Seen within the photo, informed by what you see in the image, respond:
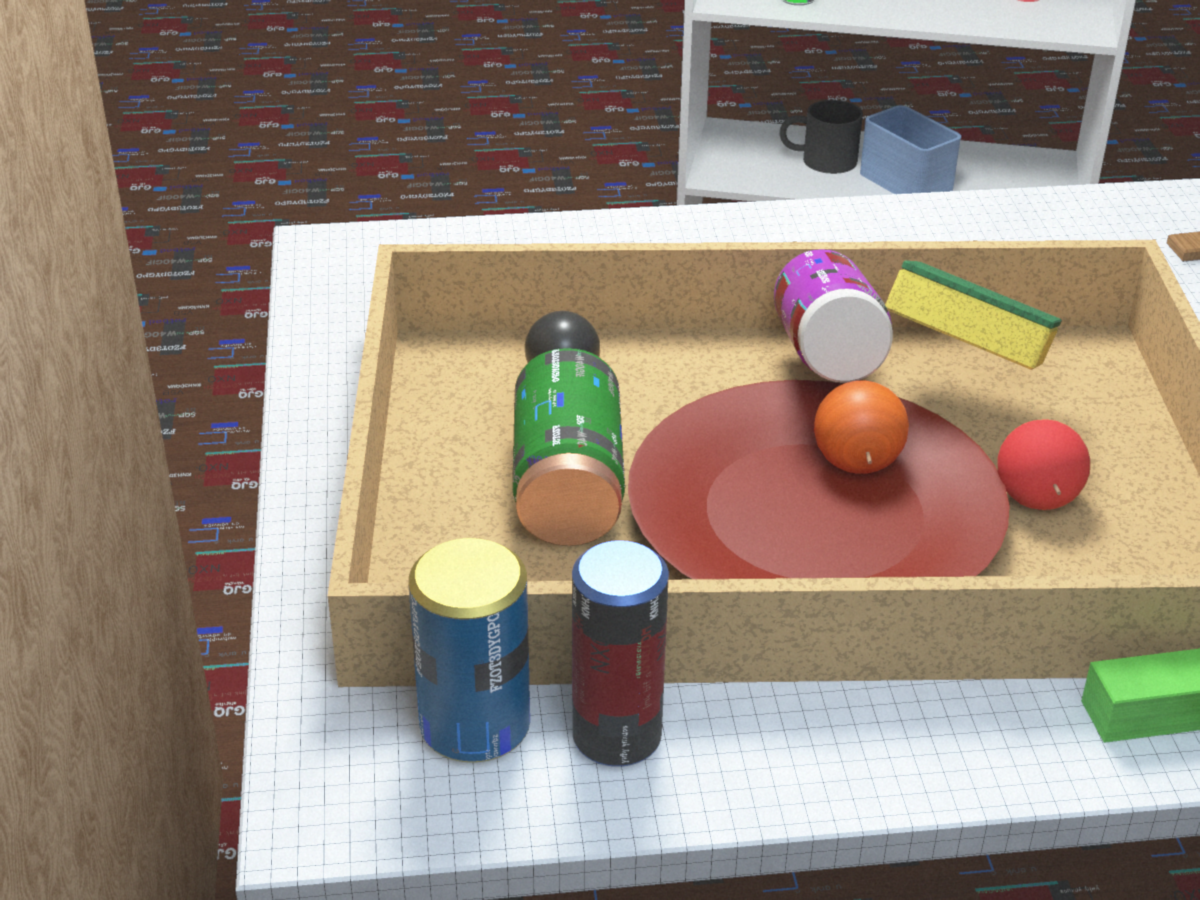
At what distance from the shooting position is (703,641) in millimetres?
1061

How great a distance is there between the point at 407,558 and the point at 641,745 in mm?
236

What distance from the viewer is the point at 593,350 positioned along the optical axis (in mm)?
1299

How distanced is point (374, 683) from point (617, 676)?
0.178 m

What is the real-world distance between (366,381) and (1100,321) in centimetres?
59.1

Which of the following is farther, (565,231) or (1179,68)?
(1179,68)

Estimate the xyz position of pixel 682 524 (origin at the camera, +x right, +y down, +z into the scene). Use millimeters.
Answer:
(55, 50, 1181)

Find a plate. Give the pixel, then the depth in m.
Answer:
(804, 510), 1.205 m

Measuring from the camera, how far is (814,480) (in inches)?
48.47

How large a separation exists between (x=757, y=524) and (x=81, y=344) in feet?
1.671

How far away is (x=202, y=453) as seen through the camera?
7.857ft

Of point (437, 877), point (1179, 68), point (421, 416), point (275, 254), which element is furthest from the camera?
point (1179, 68)

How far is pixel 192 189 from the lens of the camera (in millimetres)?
2973

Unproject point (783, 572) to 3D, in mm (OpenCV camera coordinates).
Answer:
(120, 80, 1154)

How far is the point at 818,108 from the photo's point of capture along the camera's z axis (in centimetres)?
249.3

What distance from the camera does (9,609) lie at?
1016 mm

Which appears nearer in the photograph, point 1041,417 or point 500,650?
point 500,650

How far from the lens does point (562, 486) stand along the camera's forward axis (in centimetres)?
114.2
